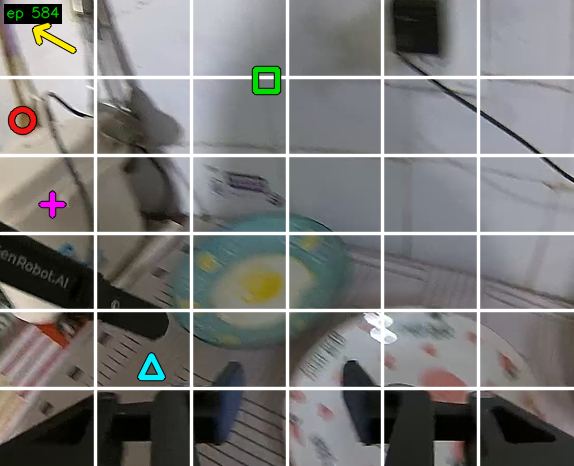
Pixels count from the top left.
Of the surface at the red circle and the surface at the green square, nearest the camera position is the surface at the green square.
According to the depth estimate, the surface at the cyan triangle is 15.3 inches from the camera.
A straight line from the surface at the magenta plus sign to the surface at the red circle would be 15.0 inches long.
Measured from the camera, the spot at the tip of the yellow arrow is 19.4 inches away.
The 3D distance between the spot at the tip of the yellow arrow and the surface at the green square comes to 17.8 inches.
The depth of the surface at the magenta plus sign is 15.8 inches.
